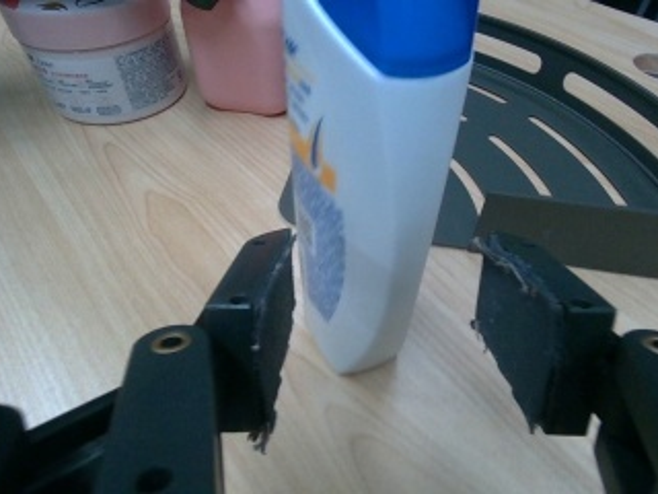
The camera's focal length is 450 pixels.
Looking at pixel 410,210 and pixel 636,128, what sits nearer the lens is pixel 410,210.
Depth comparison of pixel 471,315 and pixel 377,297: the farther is pixel 471,315.
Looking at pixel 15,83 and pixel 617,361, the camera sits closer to pixel 617,361.
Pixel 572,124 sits 29.3 cm from the camera.
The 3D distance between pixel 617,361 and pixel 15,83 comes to 40.4 cm.
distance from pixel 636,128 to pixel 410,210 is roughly 27.8 cm
